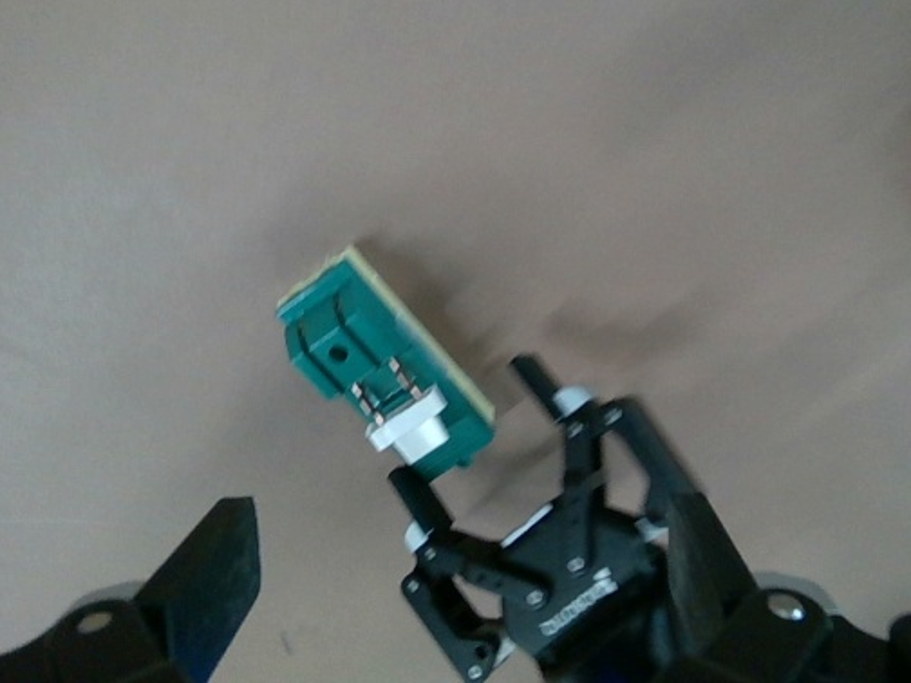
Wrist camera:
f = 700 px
the switch - width	0.051 metres
the switch estimated length	0.120 metres
